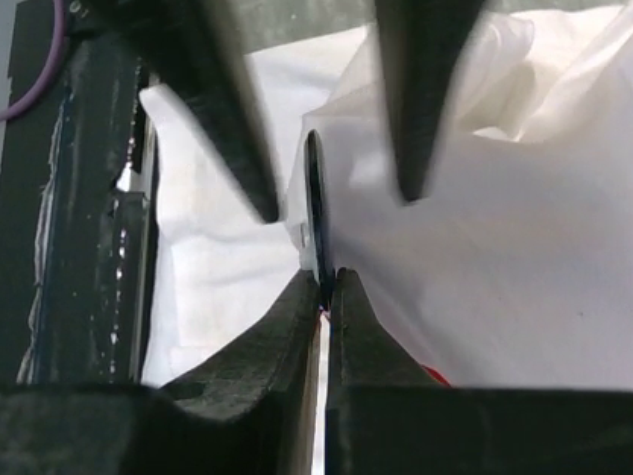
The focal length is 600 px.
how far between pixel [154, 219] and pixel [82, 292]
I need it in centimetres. 6.3
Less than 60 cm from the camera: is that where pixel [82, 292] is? yes
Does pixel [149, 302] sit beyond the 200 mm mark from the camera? yes
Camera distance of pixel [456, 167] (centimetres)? 17.1
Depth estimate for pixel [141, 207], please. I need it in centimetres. 37.7
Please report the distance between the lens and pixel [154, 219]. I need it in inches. 14.8
